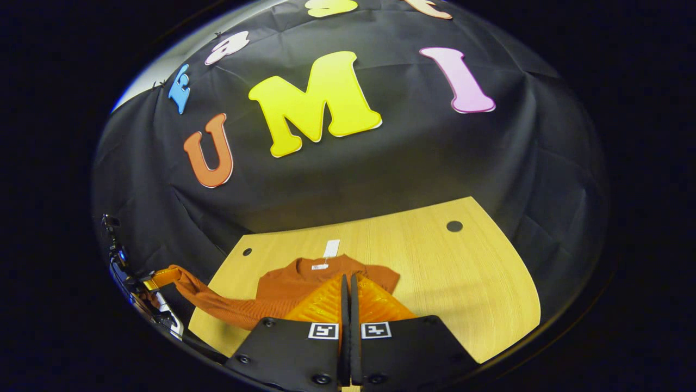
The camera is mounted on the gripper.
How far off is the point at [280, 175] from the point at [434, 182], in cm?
53.0 centimeters
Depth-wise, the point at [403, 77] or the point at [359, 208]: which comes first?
the point at [403, 77]
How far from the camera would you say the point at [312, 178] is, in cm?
56.7 centimeters
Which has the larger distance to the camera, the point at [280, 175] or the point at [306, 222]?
the point at [306, 222]
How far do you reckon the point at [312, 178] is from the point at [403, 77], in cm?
47.1 centimeters
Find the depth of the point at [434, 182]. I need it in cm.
54.1 centimeters
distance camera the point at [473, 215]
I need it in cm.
48.8 centimeters
